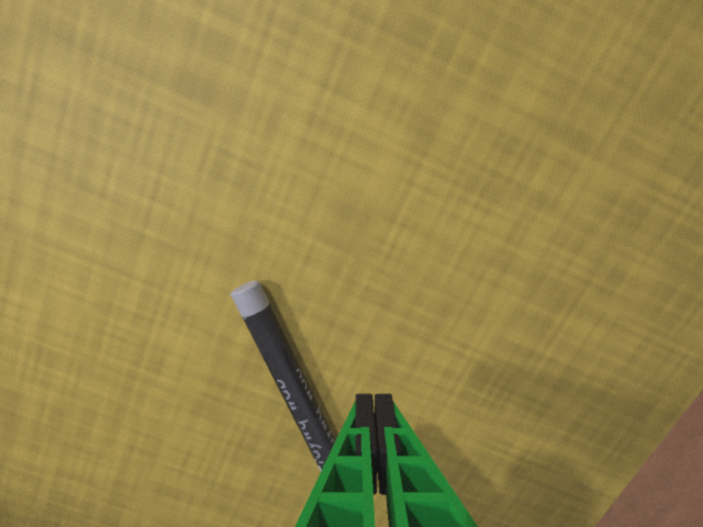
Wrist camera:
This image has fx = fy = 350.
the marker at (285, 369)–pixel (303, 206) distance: 8.4cm.
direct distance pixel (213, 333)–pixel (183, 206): 6.9cm.
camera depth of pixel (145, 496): 22.3cm.
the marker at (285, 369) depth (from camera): 18.3cm.
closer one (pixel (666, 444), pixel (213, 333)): Pixel (213, 333).
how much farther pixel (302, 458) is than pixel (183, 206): 3.8cm.
